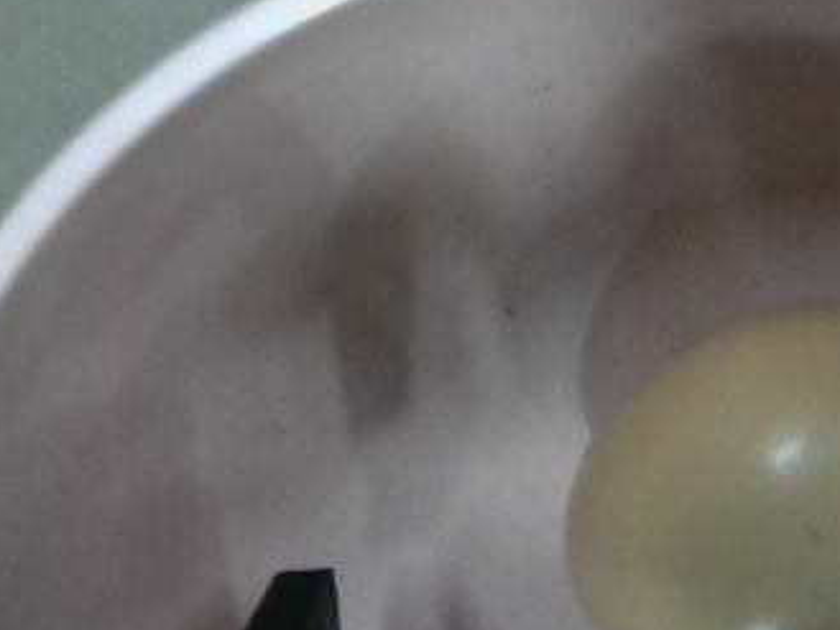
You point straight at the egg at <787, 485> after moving 1 cm to the right and 2 cm up.
